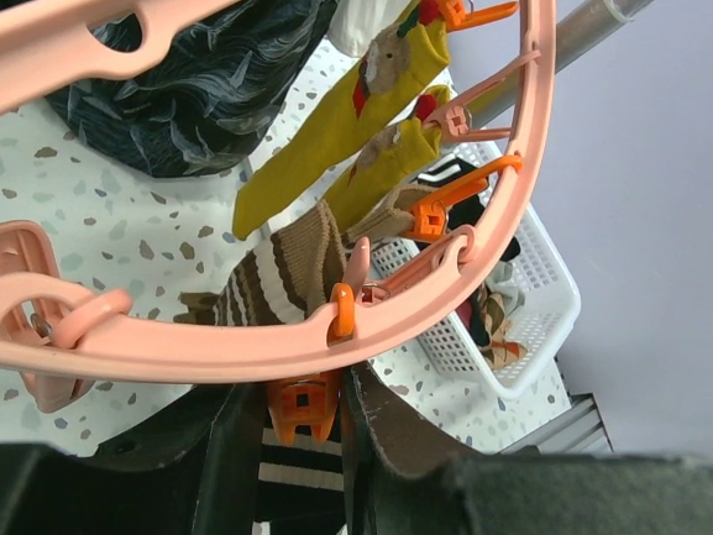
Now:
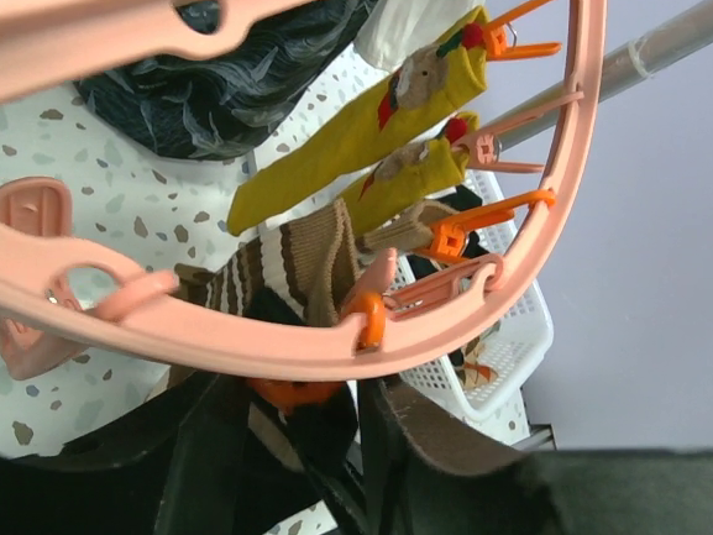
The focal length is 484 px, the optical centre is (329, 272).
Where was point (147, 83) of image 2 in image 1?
[132, 107]
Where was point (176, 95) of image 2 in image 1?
[161, 115]
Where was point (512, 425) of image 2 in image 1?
[551, 399]
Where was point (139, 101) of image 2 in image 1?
[128, 127]
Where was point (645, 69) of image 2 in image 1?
[622, 14]
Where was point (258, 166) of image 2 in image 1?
[254, 171]
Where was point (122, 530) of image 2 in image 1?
on the gripper
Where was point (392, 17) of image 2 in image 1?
[360, 3]
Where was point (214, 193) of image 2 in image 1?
[215, 206]
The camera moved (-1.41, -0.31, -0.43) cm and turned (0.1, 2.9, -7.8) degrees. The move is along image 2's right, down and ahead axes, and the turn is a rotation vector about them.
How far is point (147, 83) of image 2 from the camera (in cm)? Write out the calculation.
In image 1: (132, 107)
Lens distortion: small
With the camera's turn undone = (132, 107) rotated by (-0.1, -2.9, 7.8) degrees = (128, 77)
Disparity in x = 128 - 147 = -19 px
Pixels from centre = 128 - 329 = -201 px
Depth = (focal length * move right - pixels from centre * move ahead) / disparity = (484 * (-1.41) - (-201) * (-0.43)) / (-19) = (-682.44 - 86.43) / (-19) = -768.87 / (-19) = 40.5 cm
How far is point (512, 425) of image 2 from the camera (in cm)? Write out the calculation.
In image 1: (551, 399)
Lens distortion: small
With the camera's turn undone = (551, 399) rotated by (-0.1, -2.9, 7.8) degrees = (503, 424)
Disparity in x = 503 - 512 = -9 px, too small to triangulate
Estimated depth: about 78.1 cm
